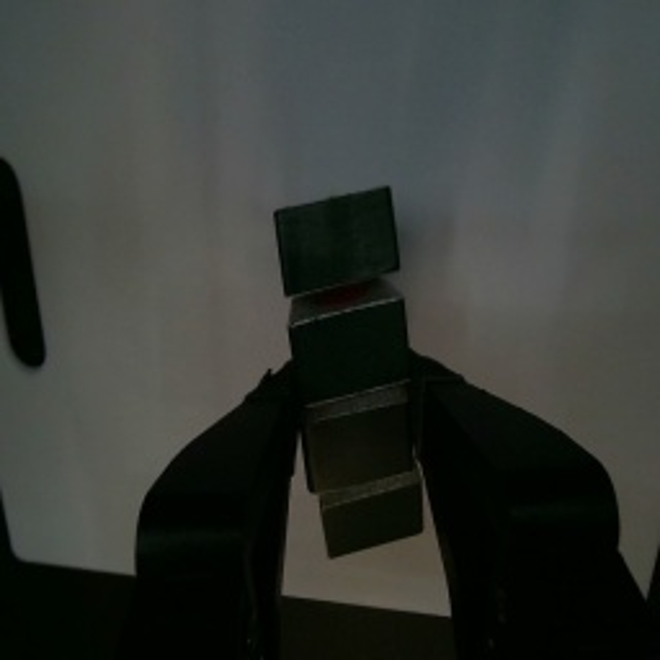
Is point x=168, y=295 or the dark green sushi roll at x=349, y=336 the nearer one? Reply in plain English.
Of point x=168, y=295 and the dark green sushi roll at x=349, y=336, the camera is closer to the dark green sushi roll at x=349, y=336.

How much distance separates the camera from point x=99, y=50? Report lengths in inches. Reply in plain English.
Relative to the camera, point x=99, y=50 sits at a depth of 6.8 in.

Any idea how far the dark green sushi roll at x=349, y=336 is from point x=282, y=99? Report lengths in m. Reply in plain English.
The 3D distance between the dark green sushi roll at x=349, y=336 and point x=282, y=99 comes to 0.101 m.

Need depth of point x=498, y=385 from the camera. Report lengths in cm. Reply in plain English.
The camera is separated from point x=498, y=385 by 18.9 cm.

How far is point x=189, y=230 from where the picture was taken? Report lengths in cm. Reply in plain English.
In this image, the depth of point x=189, y=230 is roughly 18.6 cm.

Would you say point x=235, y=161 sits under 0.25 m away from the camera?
Yep

